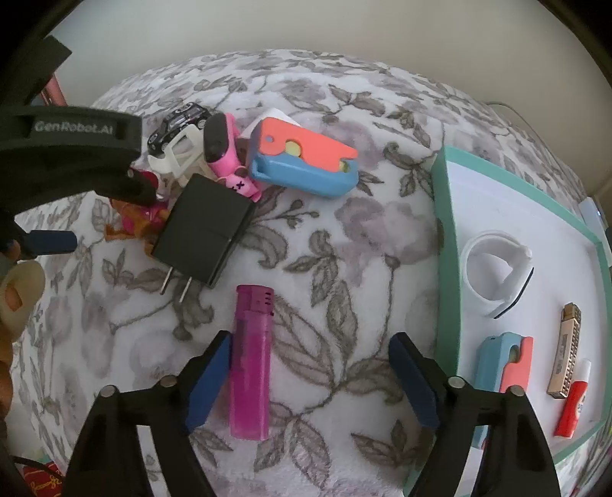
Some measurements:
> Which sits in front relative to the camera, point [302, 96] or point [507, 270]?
Point [507, 270].
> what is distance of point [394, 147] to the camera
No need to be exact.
6 inches.
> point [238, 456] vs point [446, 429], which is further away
Point [238, 456].
